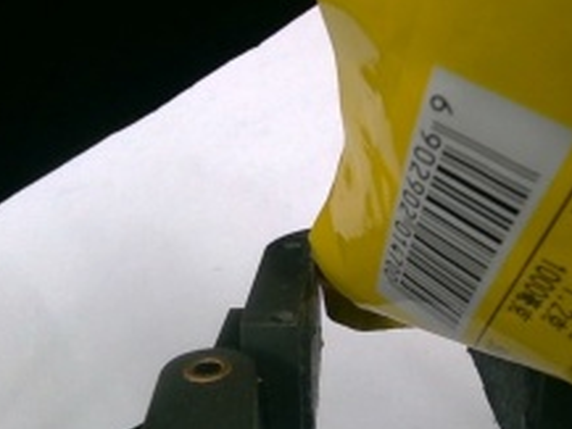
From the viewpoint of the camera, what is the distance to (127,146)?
44.2 cm

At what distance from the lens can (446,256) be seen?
65mm

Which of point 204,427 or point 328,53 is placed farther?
point 328,53

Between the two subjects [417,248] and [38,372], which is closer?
[417,248]

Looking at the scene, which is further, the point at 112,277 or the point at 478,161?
the point at 112,277

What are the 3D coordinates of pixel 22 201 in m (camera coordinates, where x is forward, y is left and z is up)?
(0.432, 0.186, 0.009)

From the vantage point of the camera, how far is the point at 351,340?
258mm

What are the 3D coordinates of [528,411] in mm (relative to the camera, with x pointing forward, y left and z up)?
(75, -34, -27)

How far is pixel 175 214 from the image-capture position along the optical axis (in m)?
0.37

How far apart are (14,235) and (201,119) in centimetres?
15.0

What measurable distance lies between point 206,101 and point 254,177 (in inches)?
4.54

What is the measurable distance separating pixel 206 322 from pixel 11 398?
10.7cm

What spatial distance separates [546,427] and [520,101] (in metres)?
0.05

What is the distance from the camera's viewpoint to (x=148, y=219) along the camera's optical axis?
1.215 feet

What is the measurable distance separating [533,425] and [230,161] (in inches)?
12.90

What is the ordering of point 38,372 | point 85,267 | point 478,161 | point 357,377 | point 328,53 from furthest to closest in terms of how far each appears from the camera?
point 328,53
point 85,267
point 38,372
point 357,377
point 478,161

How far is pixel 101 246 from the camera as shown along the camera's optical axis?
36.7 centimetres

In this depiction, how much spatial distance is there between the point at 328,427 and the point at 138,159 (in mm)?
261

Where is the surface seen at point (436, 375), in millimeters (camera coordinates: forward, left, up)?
(232, -64, -68)

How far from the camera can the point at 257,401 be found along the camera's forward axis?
0.225 ft

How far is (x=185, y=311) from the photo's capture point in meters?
0.30

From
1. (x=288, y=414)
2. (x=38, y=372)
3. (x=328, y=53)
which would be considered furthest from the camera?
(x=328, y=53)

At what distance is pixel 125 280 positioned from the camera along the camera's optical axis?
33.8 cm
